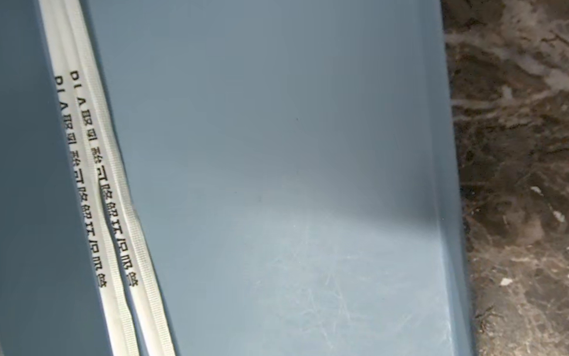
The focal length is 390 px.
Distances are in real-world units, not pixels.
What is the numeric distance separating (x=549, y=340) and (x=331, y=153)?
10.6 cm

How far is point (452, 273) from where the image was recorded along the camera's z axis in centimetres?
14.0

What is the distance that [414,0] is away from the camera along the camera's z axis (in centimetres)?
13.6

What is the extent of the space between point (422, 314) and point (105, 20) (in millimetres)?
174

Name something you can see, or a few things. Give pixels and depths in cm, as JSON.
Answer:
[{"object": "box floor", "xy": [270, 136], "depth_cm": 16.5}]

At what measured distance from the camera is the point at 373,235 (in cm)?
15.1

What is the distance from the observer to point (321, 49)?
152 mm

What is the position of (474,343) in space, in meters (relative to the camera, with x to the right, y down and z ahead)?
(0.074, 0.061, 0.141)

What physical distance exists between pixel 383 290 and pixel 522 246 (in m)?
0.055

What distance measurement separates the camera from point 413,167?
0.465 feet

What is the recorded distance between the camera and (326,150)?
6.13 inches

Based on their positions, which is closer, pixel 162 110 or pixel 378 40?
pixel 378 40

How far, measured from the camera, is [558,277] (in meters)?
0.126

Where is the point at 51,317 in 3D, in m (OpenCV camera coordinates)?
(-0.096, 0.056, 0.192)

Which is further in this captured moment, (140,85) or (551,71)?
(140,85)

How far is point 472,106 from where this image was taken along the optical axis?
133 mm

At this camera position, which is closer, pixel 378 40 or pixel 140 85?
pixel 378 40

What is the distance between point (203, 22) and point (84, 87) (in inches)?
2.30
